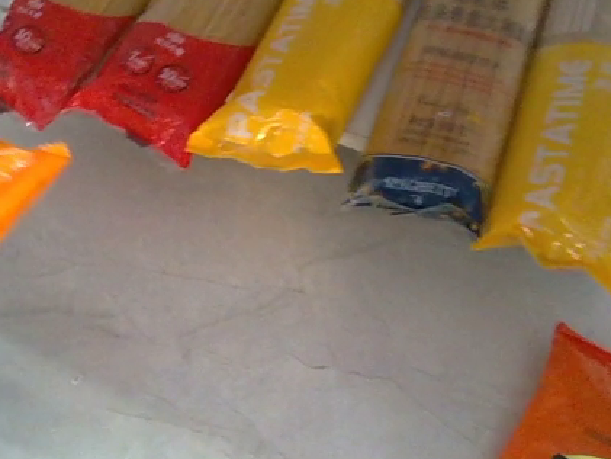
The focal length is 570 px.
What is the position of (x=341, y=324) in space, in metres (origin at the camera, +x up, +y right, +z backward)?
(-0.064, 0.024, -0.381)

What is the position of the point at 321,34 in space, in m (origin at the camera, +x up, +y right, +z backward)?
(0.117, 0.009, -0.356)

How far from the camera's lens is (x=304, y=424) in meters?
0.35

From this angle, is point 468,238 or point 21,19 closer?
point 21,19

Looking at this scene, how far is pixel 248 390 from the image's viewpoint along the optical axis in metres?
0.36

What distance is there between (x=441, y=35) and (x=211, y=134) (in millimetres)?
159

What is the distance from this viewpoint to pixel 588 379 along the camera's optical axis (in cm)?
33.6

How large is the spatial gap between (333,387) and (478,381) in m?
0.09

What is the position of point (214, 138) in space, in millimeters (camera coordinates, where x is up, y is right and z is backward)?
(53, -55, -340)

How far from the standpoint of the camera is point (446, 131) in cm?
33.7

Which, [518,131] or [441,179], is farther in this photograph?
[518,131]

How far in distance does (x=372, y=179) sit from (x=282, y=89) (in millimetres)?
73

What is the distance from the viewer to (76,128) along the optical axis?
0.45 meters

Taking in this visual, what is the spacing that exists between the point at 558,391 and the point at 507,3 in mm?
243

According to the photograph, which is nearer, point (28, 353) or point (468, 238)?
point (28, 353)

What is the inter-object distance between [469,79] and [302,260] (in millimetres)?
155

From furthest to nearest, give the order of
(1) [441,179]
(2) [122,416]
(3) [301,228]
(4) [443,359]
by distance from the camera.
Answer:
(3) [301,228]
(4) [443,359]
(2) [122,416]
(1) [441,179]

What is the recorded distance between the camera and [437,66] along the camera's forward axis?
36.3 cm

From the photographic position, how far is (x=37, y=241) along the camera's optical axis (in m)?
0.40

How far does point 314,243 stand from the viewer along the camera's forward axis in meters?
0.41

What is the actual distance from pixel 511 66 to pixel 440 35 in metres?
0.05

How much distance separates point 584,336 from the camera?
385mm

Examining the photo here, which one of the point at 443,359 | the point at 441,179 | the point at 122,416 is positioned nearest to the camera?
the point at 441,179
